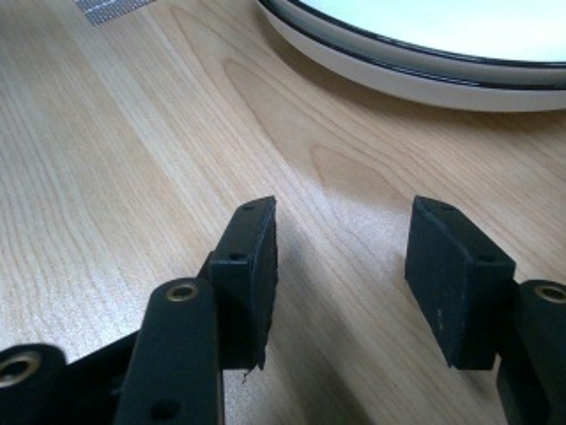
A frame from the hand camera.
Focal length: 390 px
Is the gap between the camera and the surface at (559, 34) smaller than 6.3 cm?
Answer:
Nope
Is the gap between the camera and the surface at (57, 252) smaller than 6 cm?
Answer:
Nope
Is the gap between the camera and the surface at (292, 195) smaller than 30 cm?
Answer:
Yep
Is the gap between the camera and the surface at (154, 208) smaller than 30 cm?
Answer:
Yep
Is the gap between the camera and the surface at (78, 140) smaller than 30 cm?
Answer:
Yep
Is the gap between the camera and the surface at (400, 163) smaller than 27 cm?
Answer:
Yep
